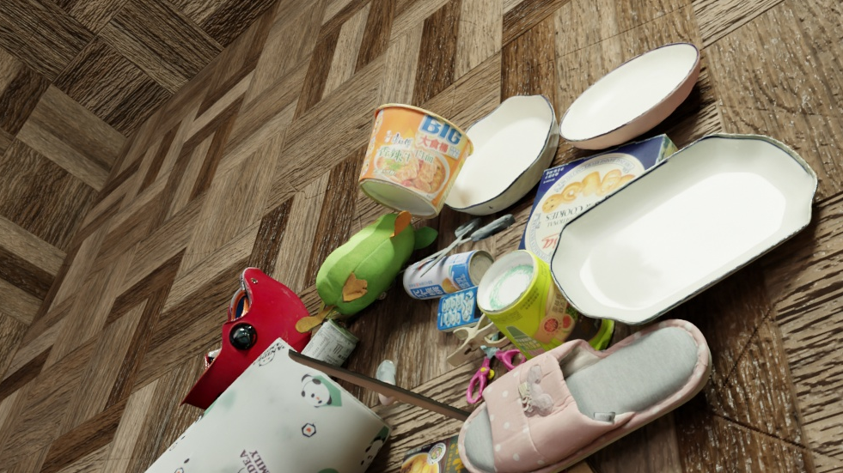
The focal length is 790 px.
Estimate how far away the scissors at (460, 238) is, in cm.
105.3
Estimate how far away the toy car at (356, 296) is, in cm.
121.8
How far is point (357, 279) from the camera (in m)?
1.058
